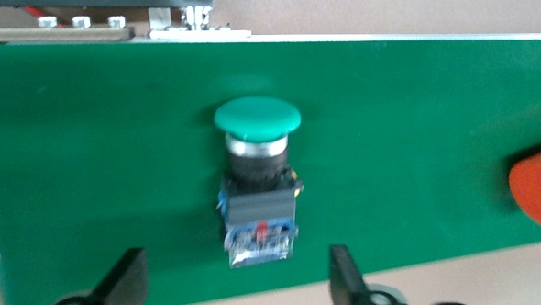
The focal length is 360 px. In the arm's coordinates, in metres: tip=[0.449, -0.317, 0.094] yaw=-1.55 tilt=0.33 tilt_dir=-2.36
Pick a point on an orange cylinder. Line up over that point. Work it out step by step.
Orange cylinder: at (530, 175)
Where the gripper would land: (235, 243)
Gap right in the image ≈ 0.184 m
Gap up in the image ≈ 0.008 m
Image right, in the arm's axes = (cos(yaw), sin(yaw)) = (cos(-1.55), sin(-1.55)) = (0.021, -1.000)
Image up, in the arm's axes = (-sin(yaw), cos(yaw)) = (1.000, 0.021)
Move = gap right · image right + gap up · image up = 0.184 · (0.021, -1.000) + 0.008 · (1.000, 0.021) = (0.012, -0.184) m
New position = tip + move = (0.449, -0.317) + (0.012, -0.184) = (0.461, -0.501) m
Length of the move = √(0.012² + (-0.184)²) = 0.184 m
Lined up to begin with (within 0.02 m)? 0.184 ≥ 0.02, so no
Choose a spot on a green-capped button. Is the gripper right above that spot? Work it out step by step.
Green-capped button: at (251, 118)
Where the gripper would land: (235, 243)
Gap right in the image ≈ 0.011 m
Gap up in the image ≈ 0.061 m
Image right, in the arm's axes = (cos(yaw), sin(yaw)) = (cos(-1.55), sin(-1.55)) = (0.021, -1.000)
Image up, in the arm's axes = (-sin(yaw), cos(yaw)) = (1.000, 0.021)
Move = gap right · image right + gap up · image up = 0.011 · (0.021, -1.000) + 0.061 · (1.000, 0.021) = (0.061, -0.010) m
New position = tip + move = (0.449, -0.317) + (0.061, -0.010) = (0.510, -0.327) m
Length of the move = √(0.061² + (-0.010)²) = 0.062 m
Lined up (within 0.02 m)? 0.062 ≥ 0.02, so no
